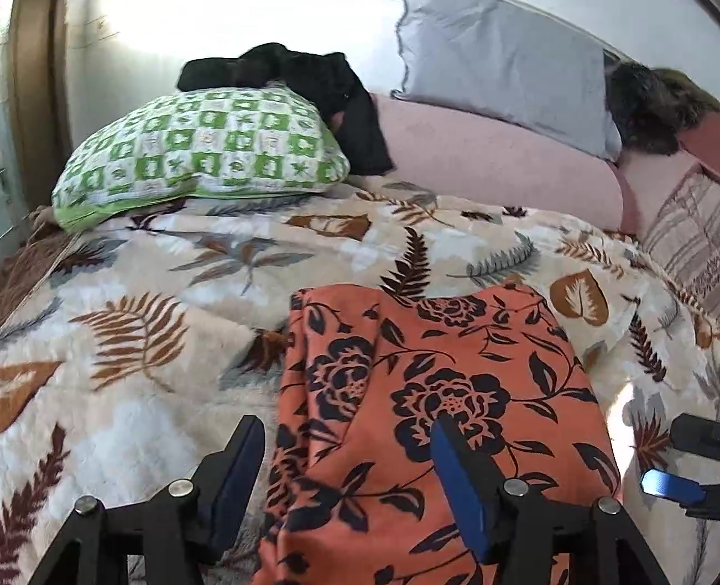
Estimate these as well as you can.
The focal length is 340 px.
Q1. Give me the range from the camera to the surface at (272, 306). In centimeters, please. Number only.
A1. 34.3

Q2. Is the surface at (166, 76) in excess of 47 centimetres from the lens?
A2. Yep

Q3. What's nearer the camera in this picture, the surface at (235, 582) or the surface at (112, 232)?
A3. surface at (235, 582)

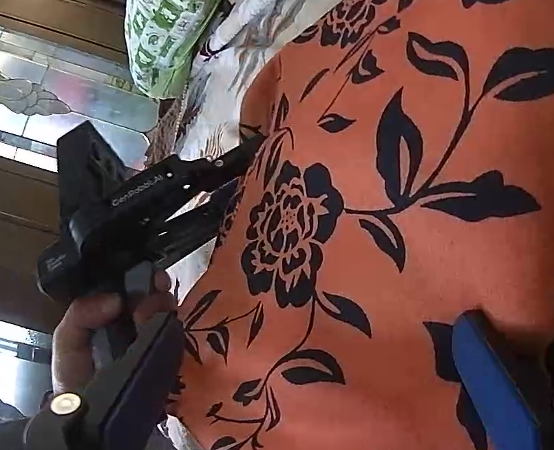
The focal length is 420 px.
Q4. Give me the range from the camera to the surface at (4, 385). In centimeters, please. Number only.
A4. 97.1

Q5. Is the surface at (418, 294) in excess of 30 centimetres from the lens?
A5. Nope

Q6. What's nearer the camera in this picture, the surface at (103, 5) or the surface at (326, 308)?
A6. surface at (326, 308)

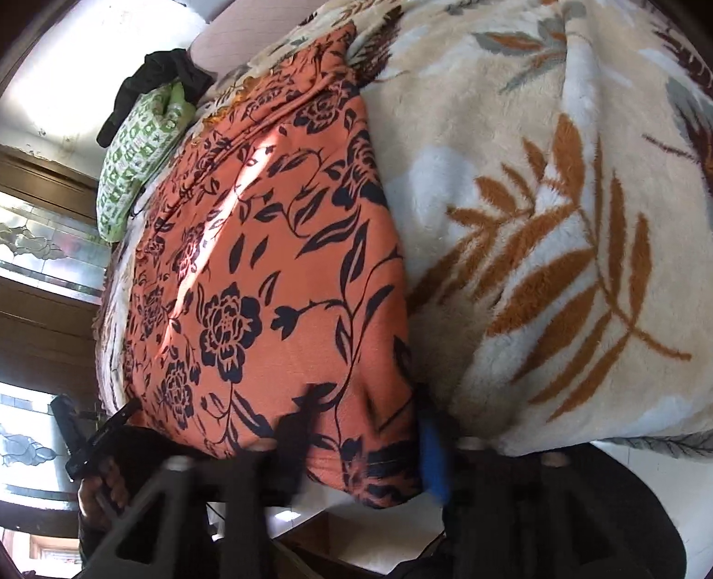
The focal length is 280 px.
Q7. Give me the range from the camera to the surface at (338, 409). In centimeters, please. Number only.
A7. 13.1

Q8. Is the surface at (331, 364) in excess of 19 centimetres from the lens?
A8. Nope

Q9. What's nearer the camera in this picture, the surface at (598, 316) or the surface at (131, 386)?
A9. surface at (598, 316)

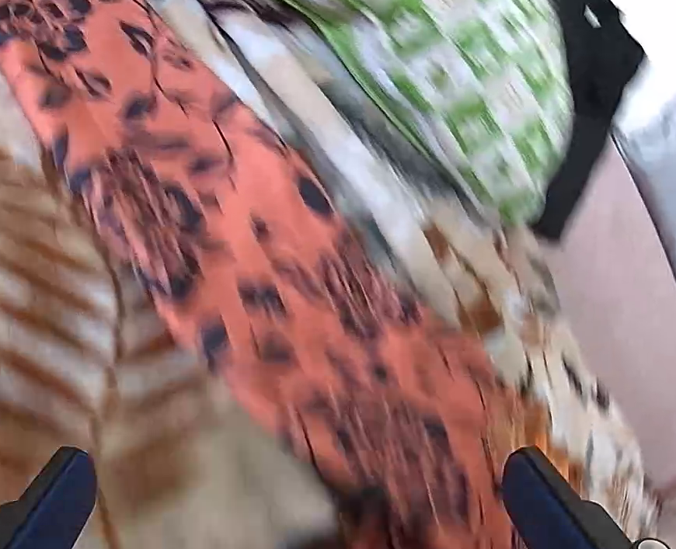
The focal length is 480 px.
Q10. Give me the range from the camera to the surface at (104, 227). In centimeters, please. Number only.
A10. 17.8

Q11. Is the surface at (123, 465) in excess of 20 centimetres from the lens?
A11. Nope

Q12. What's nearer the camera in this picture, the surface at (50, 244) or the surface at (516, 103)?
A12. surface at (50, 244)

